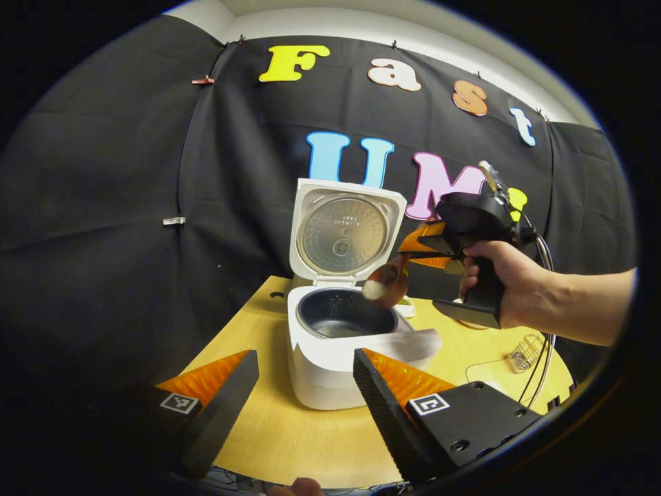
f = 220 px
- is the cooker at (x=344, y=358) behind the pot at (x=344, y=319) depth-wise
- no
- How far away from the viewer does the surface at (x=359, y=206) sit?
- 43.8 centimetres
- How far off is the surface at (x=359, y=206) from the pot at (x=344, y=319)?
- 31.2 centimetres
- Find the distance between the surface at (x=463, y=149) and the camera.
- 72.0 centimetres
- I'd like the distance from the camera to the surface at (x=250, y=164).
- 74.6 centimetres
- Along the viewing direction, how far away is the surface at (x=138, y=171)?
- 48.8 centimetres
